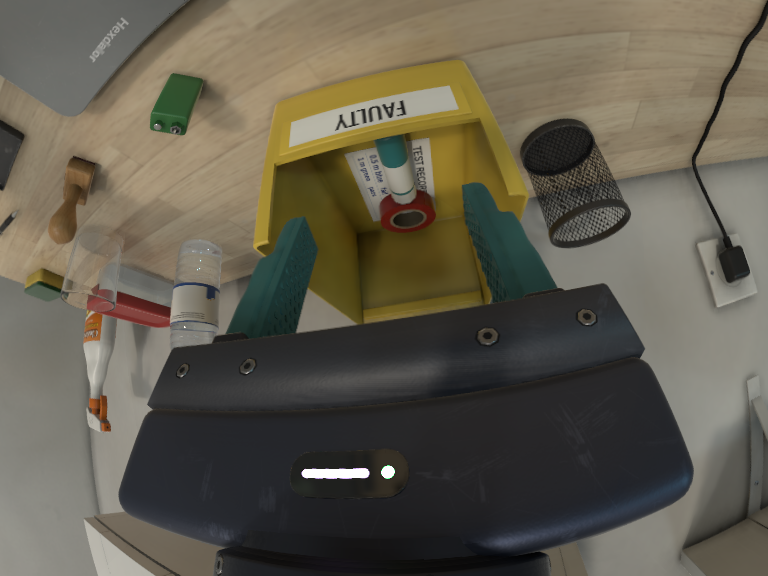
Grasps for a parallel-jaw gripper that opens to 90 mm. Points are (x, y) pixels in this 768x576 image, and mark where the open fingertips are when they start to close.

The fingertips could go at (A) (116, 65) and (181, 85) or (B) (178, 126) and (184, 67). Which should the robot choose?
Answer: B

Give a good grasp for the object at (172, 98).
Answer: [[138, 89], [220, 107]]

